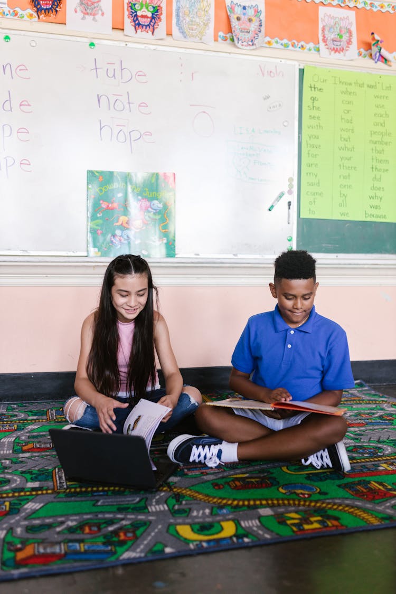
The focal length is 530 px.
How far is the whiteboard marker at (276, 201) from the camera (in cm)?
293.2
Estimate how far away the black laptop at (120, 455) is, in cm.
137.3
